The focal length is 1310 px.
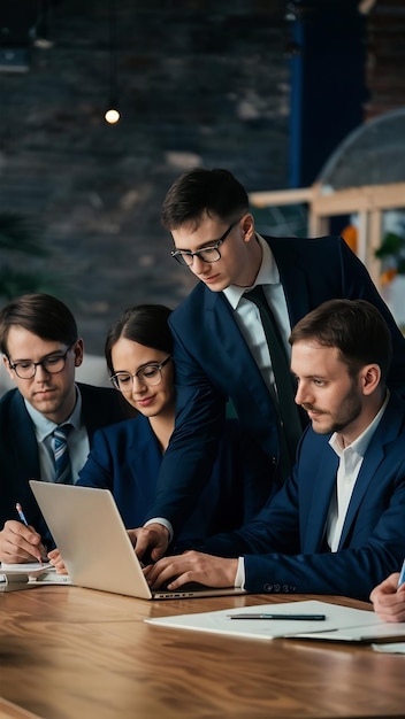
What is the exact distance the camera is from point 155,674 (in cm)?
186

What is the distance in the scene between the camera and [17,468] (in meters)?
3.76

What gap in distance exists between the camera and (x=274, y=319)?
11.1ft

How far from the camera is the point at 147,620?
90.5 inches

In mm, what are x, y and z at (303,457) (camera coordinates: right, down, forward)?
(234, 228, 3043)

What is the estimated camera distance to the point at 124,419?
392cm

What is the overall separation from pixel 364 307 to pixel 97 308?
722 cm

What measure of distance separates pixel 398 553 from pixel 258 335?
95 centimetres

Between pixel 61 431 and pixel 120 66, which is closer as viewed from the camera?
pixel 61 431

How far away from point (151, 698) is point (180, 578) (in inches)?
35.5

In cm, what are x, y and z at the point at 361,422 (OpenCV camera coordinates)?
(35, 14, 285)

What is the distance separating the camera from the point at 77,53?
10.0 metres

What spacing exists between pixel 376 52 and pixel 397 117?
0.81 meters

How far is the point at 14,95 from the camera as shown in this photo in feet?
32.8

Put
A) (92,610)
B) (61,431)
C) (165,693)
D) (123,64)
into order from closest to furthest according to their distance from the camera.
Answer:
1. (165,693)
2. (92,610)
3. (61,431)
4. (123,64)

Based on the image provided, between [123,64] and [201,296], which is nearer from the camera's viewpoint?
[201,296]

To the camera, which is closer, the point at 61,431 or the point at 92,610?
the point at 92,610

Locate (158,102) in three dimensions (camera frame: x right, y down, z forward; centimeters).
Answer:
(-34, -199, 1013)

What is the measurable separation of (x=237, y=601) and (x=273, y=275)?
3.66 ft

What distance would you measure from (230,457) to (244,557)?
95 centimetres

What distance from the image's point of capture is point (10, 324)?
12.2 ft

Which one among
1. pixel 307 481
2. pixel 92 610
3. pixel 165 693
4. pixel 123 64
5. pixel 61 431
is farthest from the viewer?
pixel 123 64

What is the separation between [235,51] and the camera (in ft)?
33.4
